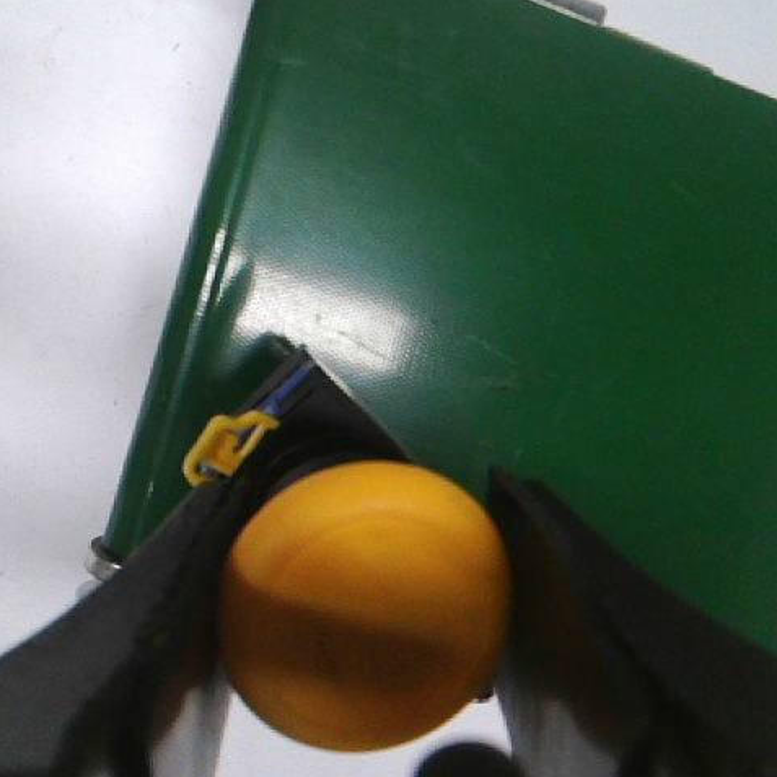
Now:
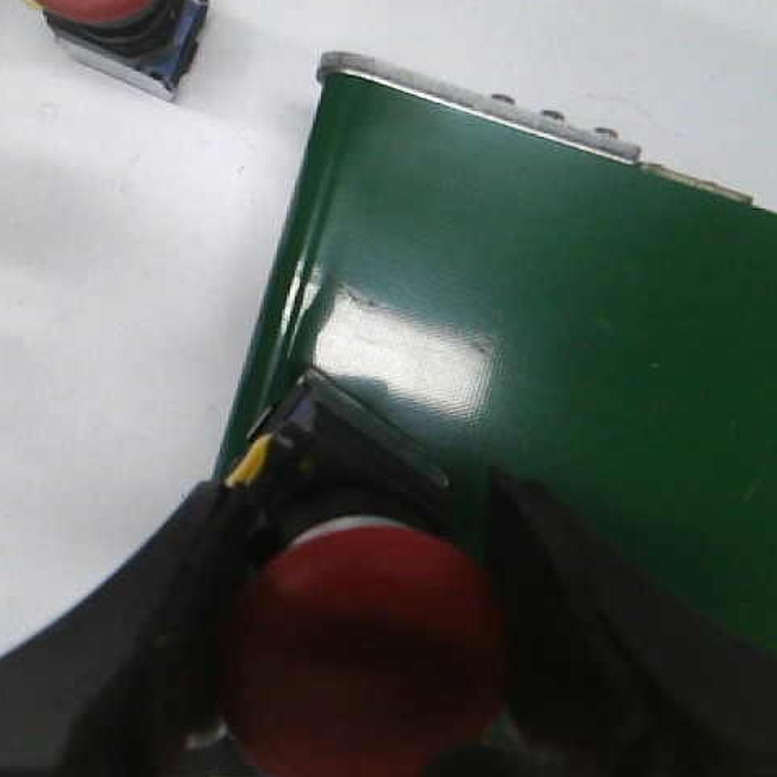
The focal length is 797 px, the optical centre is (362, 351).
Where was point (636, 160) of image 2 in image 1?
[600, 23]
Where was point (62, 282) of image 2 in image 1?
out of view
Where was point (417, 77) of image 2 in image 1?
out of view
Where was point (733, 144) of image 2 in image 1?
[678, 48]
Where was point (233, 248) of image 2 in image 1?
[168, 134]
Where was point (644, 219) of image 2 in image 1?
[607, 87]
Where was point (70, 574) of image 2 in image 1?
out of view
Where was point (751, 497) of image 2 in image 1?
[706, 377]
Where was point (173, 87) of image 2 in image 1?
out of view
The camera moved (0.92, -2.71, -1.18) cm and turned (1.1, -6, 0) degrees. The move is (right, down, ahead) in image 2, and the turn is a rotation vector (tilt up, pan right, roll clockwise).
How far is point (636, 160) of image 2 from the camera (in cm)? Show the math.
Same point in image 1: (600, 23)
Lens distortion: small
Without the rotation = (600, 23) rotated by (-1.1, 6, 0) degrees = (692, 29)
Shift in y = 29 - 160 = -131 px
Pixels from centre = 29 - 351 = -322 px
Depth = (focal length * move down - pixels from centre * move ahead) / shift = (797 * (-2.71) - (-322) * (-1.18)) / (-131) = (-2159.87 - 379.96) / (-131) = -2539.83 / (-131) = 19.4 cm
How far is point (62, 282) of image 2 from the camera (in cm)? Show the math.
Same point in image 1: out of view, so can't triangulate
Depth ~ 25.5 cm
